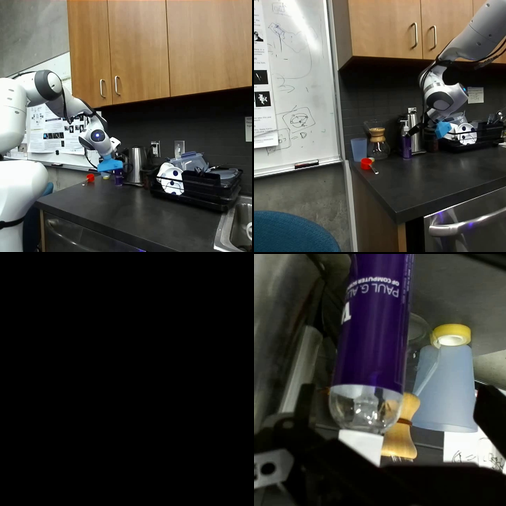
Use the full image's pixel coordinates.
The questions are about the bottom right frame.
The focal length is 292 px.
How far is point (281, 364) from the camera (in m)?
0.218
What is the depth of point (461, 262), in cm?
25.4
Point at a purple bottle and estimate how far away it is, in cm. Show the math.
Pixel: (373, 311)
Opposite edges: (341, 322), (407, 334)
Size in pixels = sqrt((407 - 341)^2 + (334 - 322)^2) = 67 px
Physical size ≈ 4.4 cm
Depth = focal length * physical size / size in pixels = 292 * 4.4 / 67 = 19.2 cm
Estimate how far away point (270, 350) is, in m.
0.217
